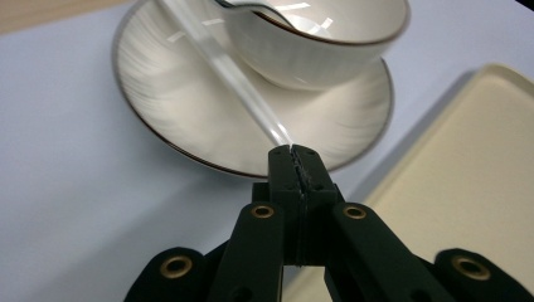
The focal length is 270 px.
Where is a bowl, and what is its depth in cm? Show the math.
Pixel: (310, 57)
Edge pixels: (234, 45), (389, 45)
Apparent span = 389 − 234 = 155 px
Actual span ≈ 8.5 cm
Depth = focal length × actual span ÷ apparent span = 270 × 8.5 ÷ 155 = 14.8 cm
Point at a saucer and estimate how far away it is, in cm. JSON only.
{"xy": [180, 100], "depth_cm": 17.7}
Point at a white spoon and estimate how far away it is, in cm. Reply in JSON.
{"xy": [223, 66], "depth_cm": 18.9}
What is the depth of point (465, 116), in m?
0.23
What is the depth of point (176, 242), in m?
0.14
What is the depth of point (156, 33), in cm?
18.9
